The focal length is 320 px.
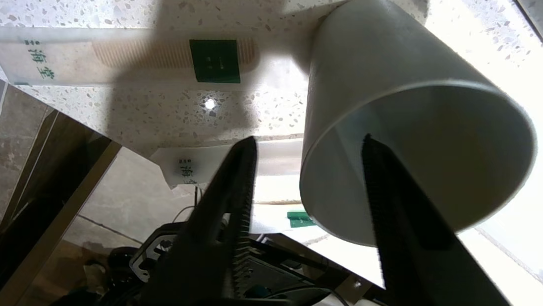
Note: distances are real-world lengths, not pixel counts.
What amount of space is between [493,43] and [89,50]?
0.248 meters

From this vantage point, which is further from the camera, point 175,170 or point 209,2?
point 175,170

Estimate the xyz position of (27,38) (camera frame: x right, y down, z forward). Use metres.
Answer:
(-0.152, -0.071, 0.206)

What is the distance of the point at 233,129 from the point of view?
9.52 inches

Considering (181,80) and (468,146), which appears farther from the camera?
(181,80)

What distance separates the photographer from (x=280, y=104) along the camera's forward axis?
225 millimetres

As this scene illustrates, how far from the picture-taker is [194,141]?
0.829 ft

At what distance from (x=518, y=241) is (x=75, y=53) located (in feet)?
1.372

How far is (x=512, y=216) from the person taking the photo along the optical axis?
28.6 cm

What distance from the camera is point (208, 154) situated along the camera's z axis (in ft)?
0.795

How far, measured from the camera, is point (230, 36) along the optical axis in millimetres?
197

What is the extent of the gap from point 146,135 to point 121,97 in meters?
0.034

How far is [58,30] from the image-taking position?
0.661 feet

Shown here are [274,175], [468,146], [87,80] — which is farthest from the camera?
[274,175]

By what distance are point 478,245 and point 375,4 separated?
0.274 meters

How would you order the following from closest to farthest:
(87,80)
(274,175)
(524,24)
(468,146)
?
(468,146) → (524,24) → (87,80) → (274,175)

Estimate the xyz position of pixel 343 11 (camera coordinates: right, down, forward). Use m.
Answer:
(0.038, -0.076, 0.171)

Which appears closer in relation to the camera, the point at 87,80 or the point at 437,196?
the point at 437,196

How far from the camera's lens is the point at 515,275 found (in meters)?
0.347

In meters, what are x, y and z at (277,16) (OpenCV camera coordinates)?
(0.004, -0.079, 0.188)

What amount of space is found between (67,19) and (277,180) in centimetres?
17.8

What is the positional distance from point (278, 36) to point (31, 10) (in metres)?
0.147

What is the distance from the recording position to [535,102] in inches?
8.29
